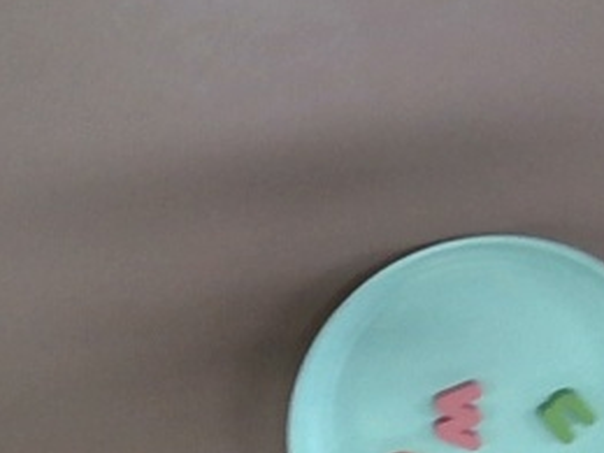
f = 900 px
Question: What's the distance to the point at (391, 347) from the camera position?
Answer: 45 centimetres, roughly.

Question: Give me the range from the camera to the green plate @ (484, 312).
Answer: Close to 45 centimetres.

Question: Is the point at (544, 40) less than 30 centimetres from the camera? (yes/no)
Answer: no

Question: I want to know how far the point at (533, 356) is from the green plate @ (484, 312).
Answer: ~4 centimetres

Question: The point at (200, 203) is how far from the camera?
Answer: I'd say 45 centimetres.

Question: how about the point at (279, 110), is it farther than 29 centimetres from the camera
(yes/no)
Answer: yes

